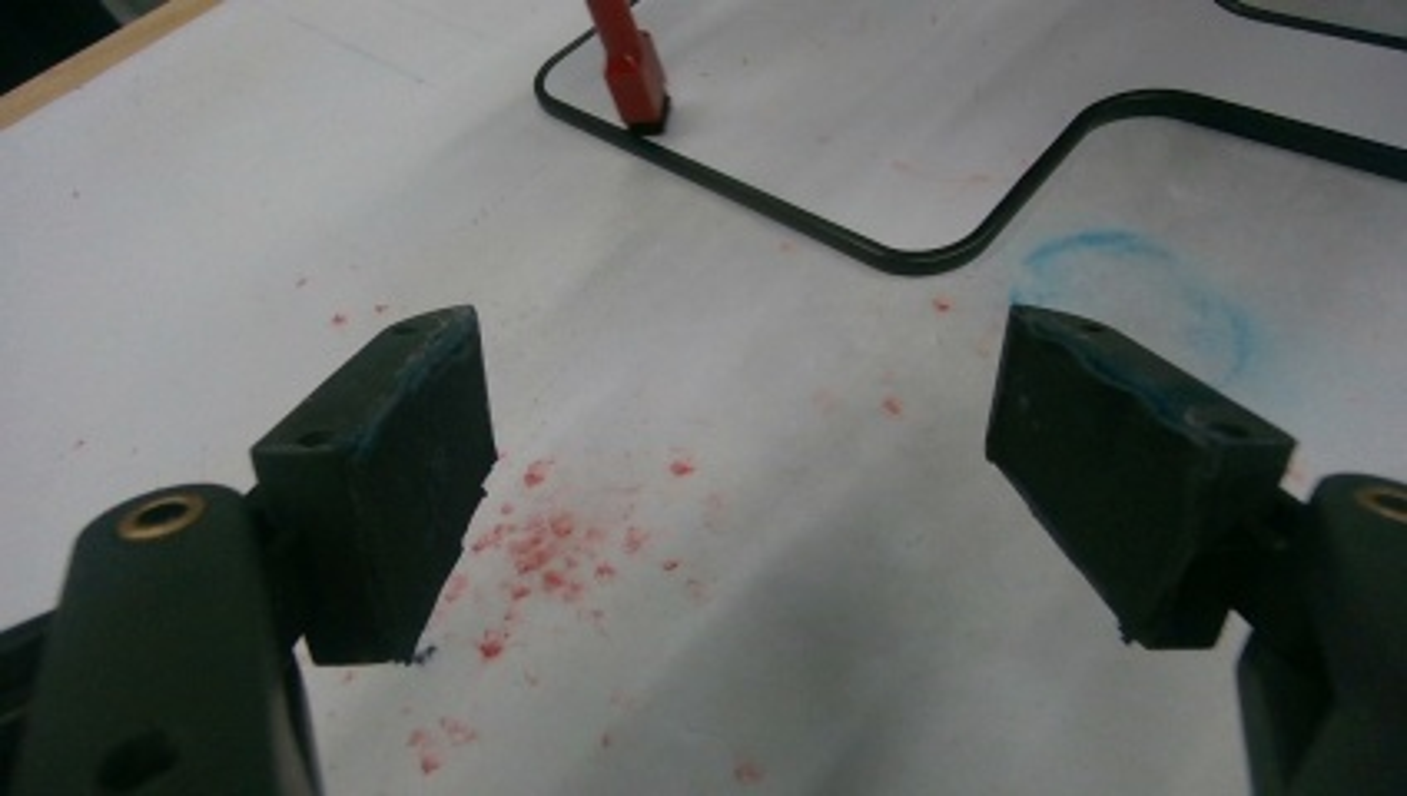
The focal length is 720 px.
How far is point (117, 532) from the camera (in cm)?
7.0
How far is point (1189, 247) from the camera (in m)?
0.159
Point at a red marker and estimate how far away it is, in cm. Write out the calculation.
Position in the image: (632, 58)
Endpoints: (604, 72), (655, 59)
Size in pixels = √((655 - 604)² + (72 - 59)²) = 53 px
True size ≈ 1.5 cm
Distance = focal length · true size / size in pixels = 720 · 1.5 / 53 = 20.4 cm
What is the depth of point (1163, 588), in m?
0.076
